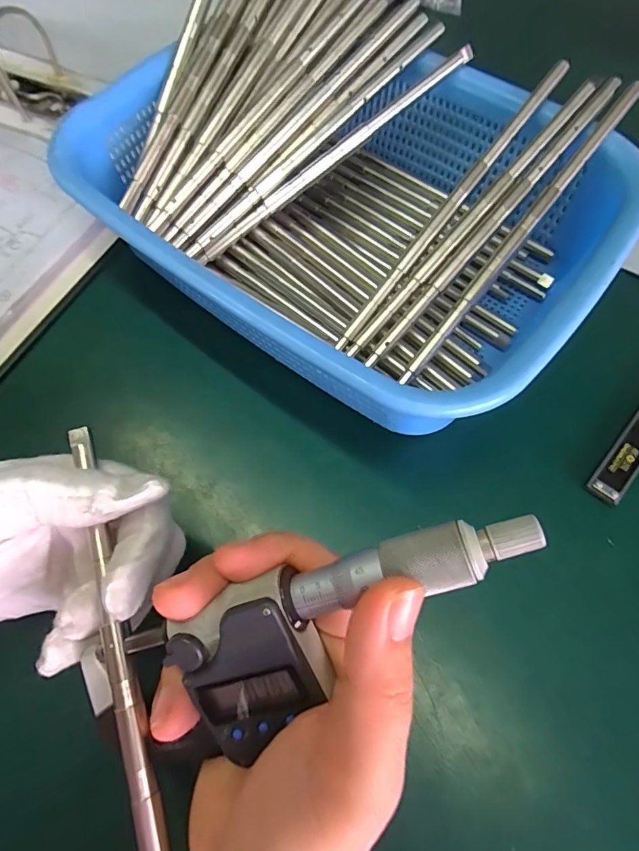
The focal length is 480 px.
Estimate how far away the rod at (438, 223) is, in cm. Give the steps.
Opposite edges: (565, 61), (336, 349)
Actual size ≈ 19.6 cm
Apparent size = √((565 - 336)² + (349 - 61)²) = 368 px
Depth = focal length × actual size / apparent size = 480 × 19.6 / 368 = 25.6 cm
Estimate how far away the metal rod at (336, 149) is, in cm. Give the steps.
Opposite edges: (197, 261), (471, 51)
Actual size ≈ 20.3 cm
Apparent size = √((471 - 197)² + (261 - 51)²) = 345 px
Depth = focal length × actual size / apparent size = 480 × 20.3 / 345 = 28.2 cm
